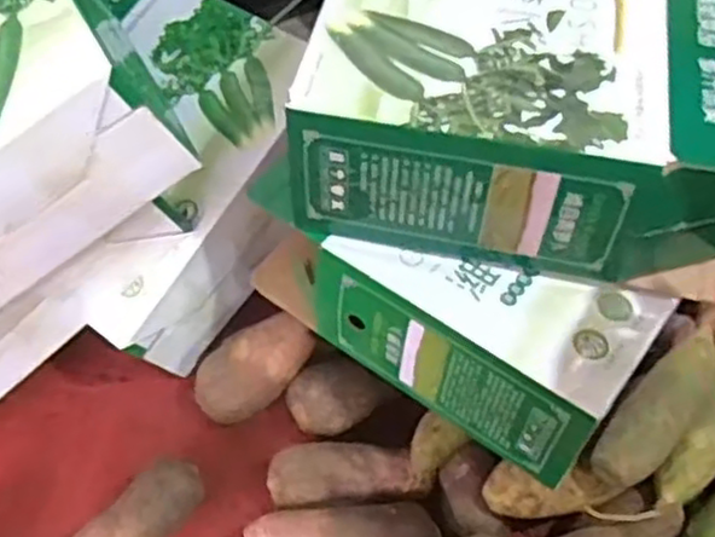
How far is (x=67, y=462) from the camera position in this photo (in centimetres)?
84.0

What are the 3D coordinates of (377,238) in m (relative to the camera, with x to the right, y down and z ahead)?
(0.016, -0.025, 0.709)

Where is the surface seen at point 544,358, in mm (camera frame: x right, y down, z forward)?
(143, 69, 643)

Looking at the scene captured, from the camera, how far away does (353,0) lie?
687mm

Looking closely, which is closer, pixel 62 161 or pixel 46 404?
pixel 62 161

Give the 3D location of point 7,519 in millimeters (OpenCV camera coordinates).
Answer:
(-341, 245, 794)

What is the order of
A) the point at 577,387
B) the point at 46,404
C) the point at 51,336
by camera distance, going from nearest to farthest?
the point at 577,387 < the point at 51,336 < the point at 46,404

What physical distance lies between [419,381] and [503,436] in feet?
0.281

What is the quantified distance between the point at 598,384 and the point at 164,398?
0.479m

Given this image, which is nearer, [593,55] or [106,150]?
[106,150]

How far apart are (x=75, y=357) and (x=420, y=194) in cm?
46.9

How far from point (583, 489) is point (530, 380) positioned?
0.591ft

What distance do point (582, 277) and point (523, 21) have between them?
212 mm

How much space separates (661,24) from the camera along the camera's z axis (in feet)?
2.217

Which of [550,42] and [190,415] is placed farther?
[190,415]

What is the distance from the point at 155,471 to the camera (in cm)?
75.8

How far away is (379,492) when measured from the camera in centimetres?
79.7

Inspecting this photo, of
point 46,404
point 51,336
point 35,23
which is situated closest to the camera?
point 35,23

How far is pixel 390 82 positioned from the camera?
631 millimetres

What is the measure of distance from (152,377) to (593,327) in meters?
0.487

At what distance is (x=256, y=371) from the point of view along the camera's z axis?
83.8cm

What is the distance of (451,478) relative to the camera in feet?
2.716

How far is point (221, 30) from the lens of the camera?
88.4 centimetres
